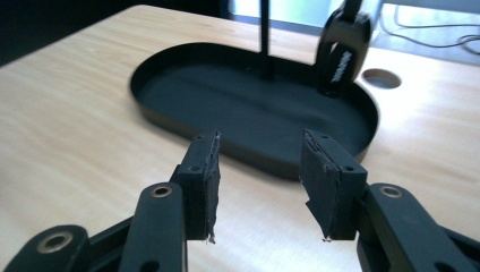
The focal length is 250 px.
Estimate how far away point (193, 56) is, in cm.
36.9
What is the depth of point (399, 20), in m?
1.87
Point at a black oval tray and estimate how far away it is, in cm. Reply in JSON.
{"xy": [202, 92], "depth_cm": 32.9}
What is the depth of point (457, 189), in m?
0.22
